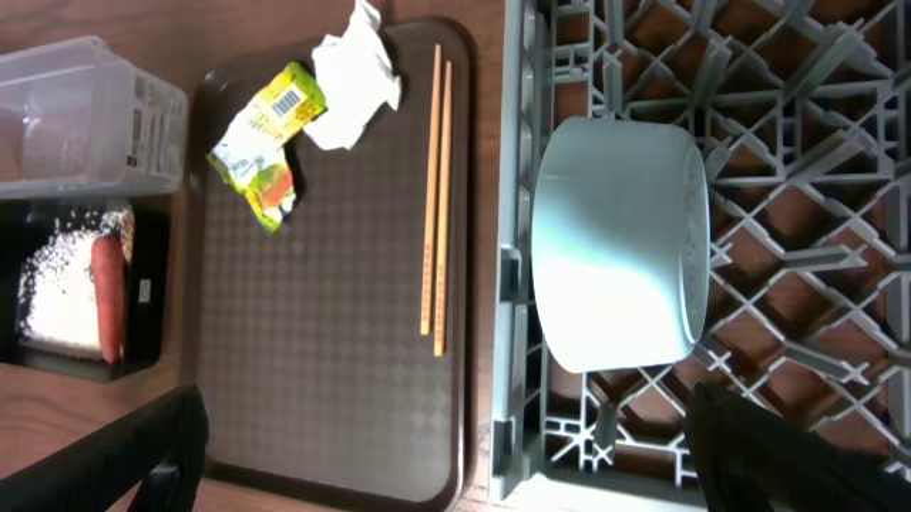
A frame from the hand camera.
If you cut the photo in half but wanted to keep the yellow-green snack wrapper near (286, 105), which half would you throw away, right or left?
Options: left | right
right
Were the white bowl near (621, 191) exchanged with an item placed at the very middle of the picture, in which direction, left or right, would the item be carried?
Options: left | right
right
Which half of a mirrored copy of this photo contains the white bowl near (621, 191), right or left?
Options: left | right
left
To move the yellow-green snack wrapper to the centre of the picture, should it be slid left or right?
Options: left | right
right
